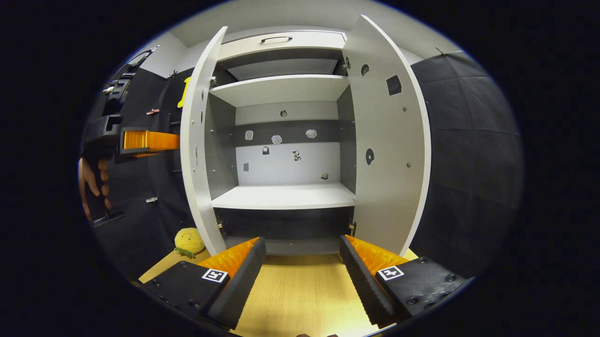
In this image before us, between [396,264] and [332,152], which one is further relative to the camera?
[332,152]

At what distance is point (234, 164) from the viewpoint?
24.12 inches

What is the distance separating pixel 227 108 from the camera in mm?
461

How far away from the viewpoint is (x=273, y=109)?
57.5 cm

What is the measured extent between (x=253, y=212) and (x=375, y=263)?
668 mm

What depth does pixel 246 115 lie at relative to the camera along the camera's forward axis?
574mm

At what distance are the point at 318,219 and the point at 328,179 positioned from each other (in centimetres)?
22.6

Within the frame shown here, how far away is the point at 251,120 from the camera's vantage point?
0.59 m

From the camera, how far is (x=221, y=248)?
1.312 ft

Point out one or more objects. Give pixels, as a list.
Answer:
- open cabinet [283, 196]
- yellow plush toy [189, 242]
- wooden floor [300, 299]

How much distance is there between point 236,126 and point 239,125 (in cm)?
2.0

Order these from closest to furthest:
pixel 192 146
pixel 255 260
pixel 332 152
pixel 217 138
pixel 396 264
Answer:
pixel 396 264 < pixel 255 260 < pixel 192 146 < pixel 217 138 < pixel 332 152

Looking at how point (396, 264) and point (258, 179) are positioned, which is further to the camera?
point (258, 179)

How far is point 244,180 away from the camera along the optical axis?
0.67m

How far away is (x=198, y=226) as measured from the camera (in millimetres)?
319

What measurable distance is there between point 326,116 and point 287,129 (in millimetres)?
198

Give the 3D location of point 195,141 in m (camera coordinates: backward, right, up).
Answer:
(-0.295, -0.292, 0.121)

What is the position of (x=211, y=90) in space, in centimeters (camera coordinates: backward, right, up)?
(-26.8, -27.6, 31.7)
